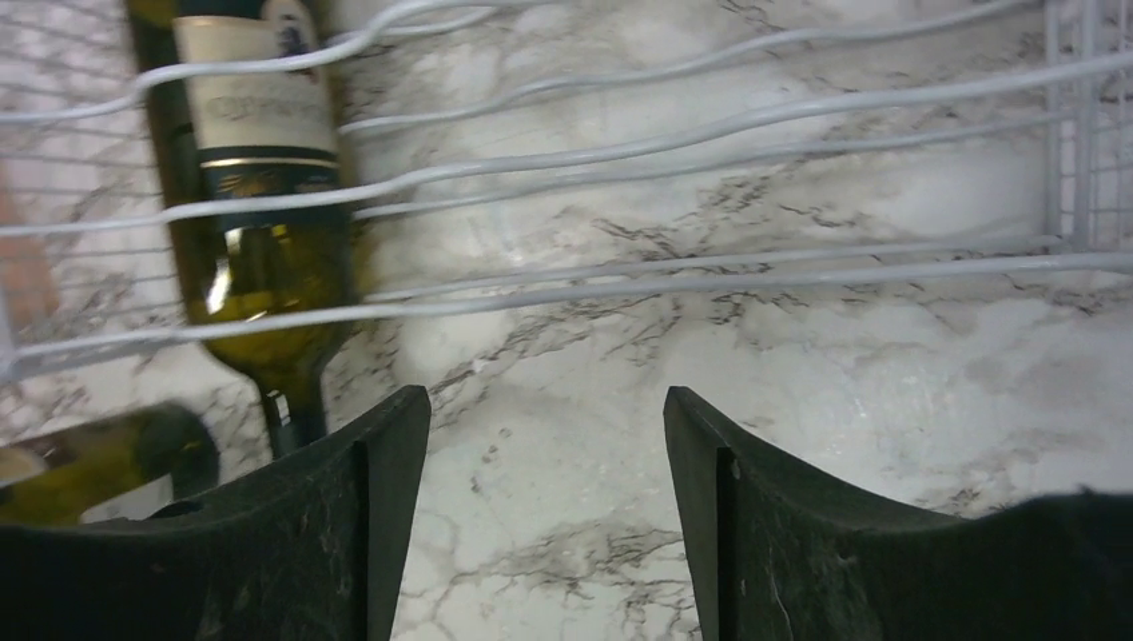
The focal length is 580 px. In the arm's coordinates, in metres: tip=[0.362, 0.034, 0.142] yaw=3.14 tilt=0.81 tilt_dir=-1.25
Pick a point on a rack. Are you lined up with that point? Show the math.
Rack: at (76, 160)
Spot straight below the gripper: (648, 335)
Offset right in the image ≈ -0.360 m
Offset up in the image ≈ 0.101 m
Image right, in the arm's axes = (cos(yaw), sin(yaw)) = (cos(3.14), sin(3.14)) = (-1.000, 0.002)
Image up, in the arm's axes = (-sin(yaw), cos(yaw)) = (-0.002, -1.000)
Move = offset right * image right + offset up * image up = -0.360 * (-1.000, 0.002) + 0.101 * (-0.002, -1.000) = (0.360, -0.102) m
Target = tip + move = (0.362, 0.034) + (0.360, -0.102) = (0.722, -0.068) m
Length of the move = sqrt(0.360^2 + (-0.102)^2) = 0.374 m
Lined up (within 0.02 m)? 0.374 >= 0.02, so no
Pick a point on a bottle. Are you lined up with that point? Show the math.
Bottle: at (242, 127)
Spot straight below the gripper: (648, 335)
Offset right in the image ≈ -0.146 m
Offset up in the image ≈ 0.090 m
Image right, in the arm's axes = (cos(yaw), sin(yaw)) = (cos(3.14), sin(3.14)) = (-1.000, 0.002)
Image up, in the arm's axes = (-sin(yaw), cos(yaw)) = (-0.002, -1.000)
Move = offset right * image right + offset up * image up = -0.146 * (-1.000, 0.002) + 0.090 * (-0.002, -1.000) = (0.146, -0.090) m
Target = tip + move = (0.362, 0.034) + (0.146, -0.090) = (0.508, -0.056) m
Length of the move = sqrt(0.146^2 + (-0.090)^2) = 0.172 m
Lined up (within 0.02 m)? 0.172 >= 0.02, so no
